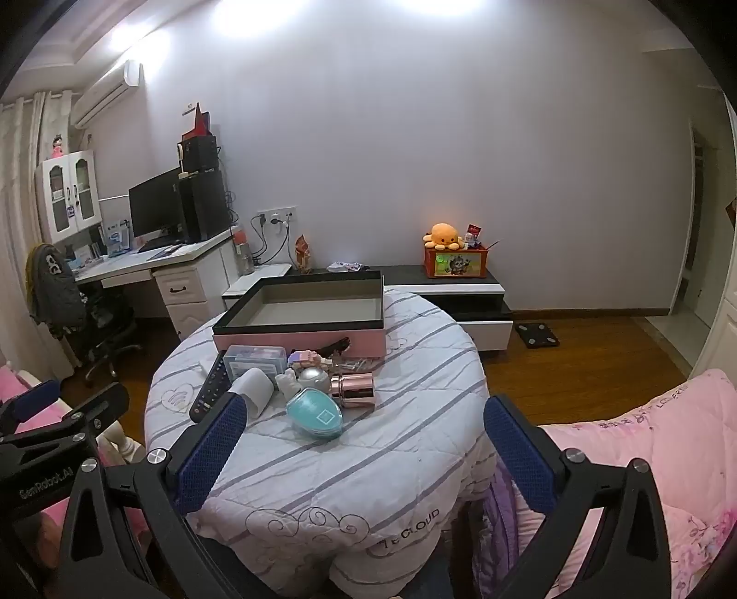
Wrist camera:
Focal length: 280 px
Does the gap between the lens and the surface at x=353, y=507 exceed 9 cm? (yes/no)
yes
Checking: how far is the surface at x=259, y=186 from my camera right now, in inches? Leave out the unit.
58.1
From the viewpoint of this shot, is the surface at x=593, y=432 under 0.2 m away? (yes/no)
no
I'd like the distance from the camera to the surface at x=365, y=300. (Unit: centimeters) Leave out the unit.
60.7
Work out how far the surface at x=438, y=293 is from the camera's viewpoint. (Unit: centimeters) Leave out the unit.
133.9
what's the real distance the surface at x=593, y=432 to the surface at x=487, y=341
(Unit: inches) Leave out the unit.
40.1
